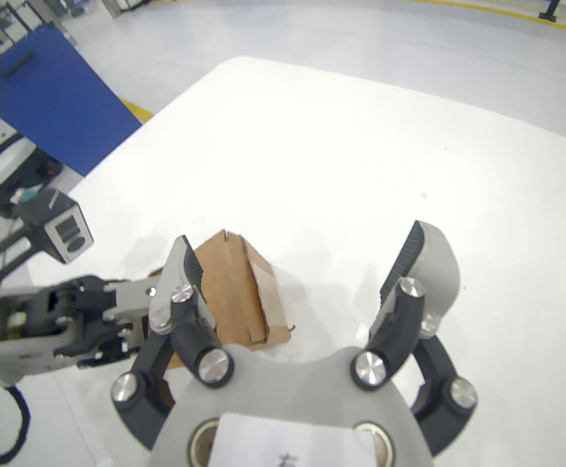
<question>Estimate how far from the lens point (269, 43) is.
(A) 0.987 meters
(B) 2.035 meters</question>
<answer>(B) 2.035 meters</answer>
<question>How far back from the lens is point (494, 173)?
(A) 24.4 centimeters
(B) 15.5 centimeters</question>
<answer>(A) 24.4 centimeters</answer>
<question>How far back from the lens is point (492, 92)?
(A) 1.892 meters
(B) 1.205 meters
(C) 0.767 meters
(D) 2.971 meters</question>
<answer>(B) 1.205 meters</answer>
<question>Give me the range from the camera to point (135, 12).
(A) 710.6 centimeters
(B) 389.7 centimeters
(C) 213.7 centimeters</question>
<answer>(B) 389.7 centimeters</answer>
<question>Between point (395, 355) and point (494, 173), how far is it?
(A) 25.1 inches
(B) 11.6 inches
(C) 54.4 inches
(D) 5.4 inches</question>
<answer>(B) 11.6 inches</answer>
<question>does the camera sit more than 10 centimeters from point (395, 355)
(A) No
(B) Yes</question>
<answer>(A) No</answer>
